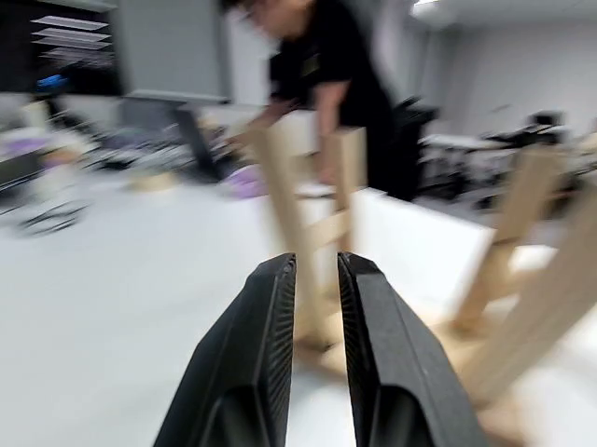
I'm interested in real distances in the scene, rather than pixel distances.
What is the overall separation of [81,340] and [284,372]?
0.341 m

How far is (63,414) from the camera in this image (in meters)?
0.229

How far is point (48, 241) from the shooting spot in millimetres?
490

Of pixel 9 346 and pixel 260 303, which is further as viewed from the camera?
pixel 9 346

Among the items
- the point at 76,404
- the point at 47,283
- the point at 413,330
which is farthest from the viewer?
the point at 47,283

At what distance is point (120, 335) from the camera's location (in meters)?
0.312

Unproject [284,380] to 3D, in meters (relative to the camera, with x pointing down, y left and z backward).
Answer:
(0.034, 0.006, -0.069)

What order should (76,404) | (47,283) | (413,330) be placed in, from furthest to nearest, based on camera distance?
1. (47,283)
2. (76,404)
3. (413,330)

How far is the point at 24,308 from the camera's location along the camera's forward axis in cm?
33.7

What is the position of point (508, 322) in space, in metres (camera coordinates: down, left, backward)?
(0.054, -0.133, -0.190)

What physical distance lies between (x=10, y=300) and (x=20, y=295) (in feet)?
0.036

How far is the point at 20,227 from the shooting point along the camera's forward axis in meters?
0.529

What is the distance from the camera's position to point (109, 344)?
0.988 ft

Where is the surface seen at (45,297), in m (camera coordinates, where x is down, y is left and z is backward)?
(0.071, 0.336, -0.359)

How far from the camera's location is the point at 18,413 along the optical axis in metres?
0.225

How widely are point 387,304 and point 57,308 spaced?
431 mm

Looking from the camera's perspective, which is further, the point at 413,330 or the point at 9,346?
the point at 9,346

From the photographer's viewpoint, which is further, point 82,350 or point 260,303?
point 82,350

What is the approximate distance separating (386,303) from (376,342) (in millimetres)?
11

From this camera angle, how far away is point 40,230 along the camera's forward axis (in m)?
0.523

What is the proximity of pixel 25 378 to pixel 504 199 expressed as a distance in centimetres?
46.8

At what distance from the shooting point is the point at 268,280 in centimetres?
7.4
